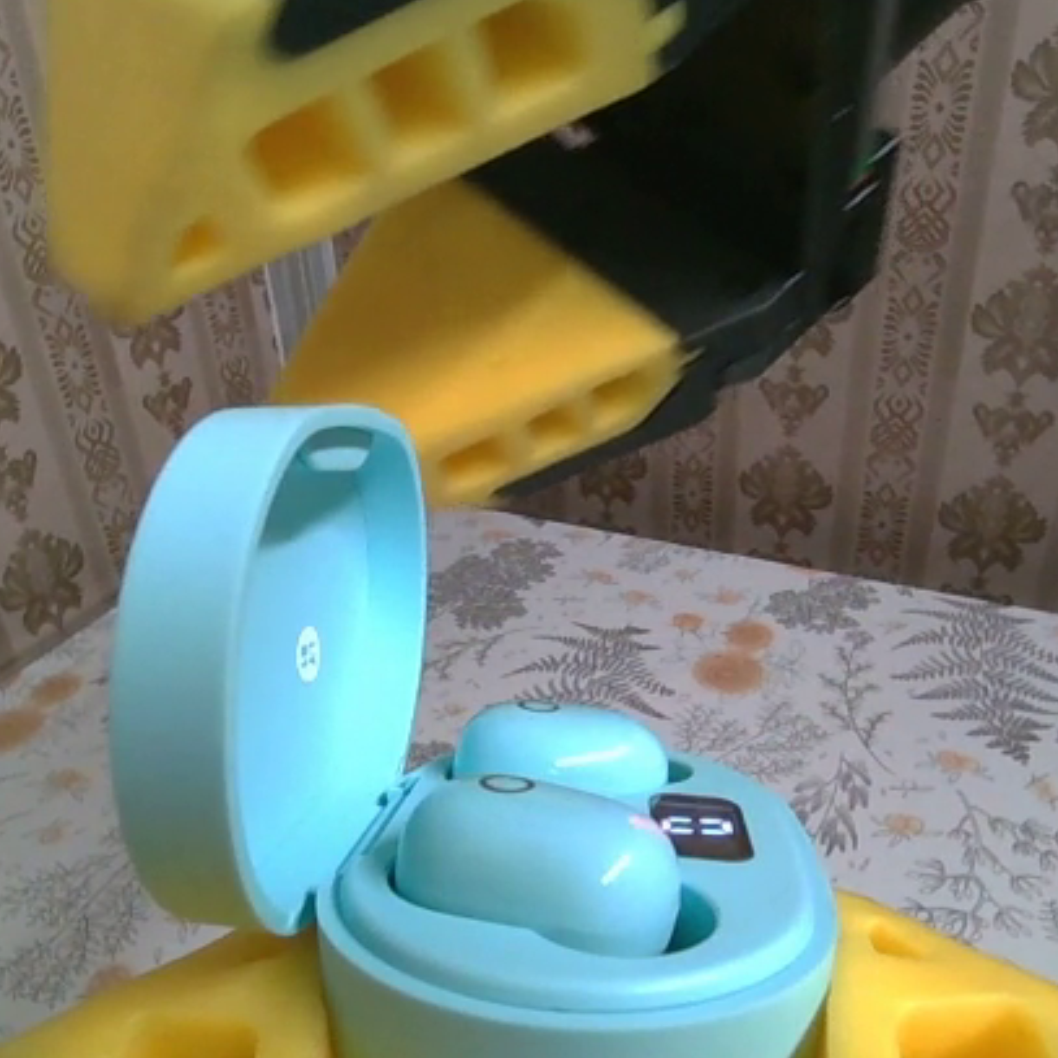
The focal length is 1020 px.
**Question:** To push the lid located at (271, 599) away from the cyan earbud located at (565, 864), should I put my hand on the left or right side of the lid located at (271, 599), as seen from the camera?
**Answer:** right

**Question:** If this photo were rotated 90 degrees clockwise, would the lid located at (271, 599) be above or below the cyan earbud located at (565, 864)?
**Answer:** above

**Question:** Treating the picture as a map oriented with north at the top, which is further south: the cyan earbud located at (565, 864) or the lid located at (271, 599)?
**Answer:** the cyan earbud

